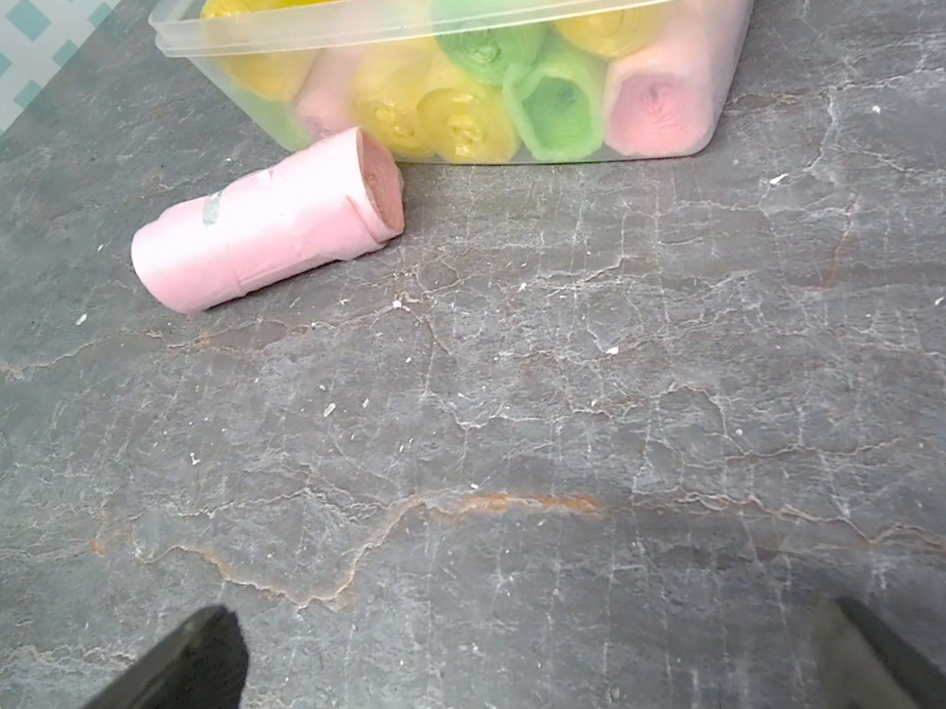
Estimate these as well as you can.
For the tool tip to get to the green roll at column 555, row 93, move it 12 mm right, 56 mm up and 198 mm forward.
